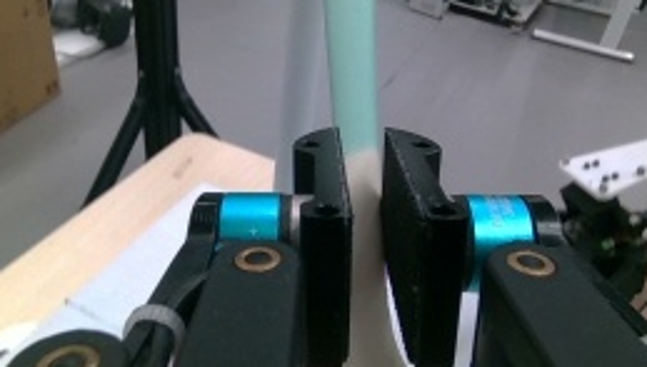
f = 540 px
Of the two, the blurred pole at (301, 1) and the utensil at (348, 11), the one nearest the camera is the utensil.
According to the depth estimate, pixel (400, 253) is 8.9 centimeters from the camera.
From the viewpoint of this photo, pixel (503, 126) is 200.8 centimeters away.
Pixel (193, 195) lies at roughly 58.2 centimeters from the camera.
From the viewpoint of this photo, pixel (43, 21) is 170.7 centimeters away.
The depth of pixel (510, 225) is 8.3 centimeters.
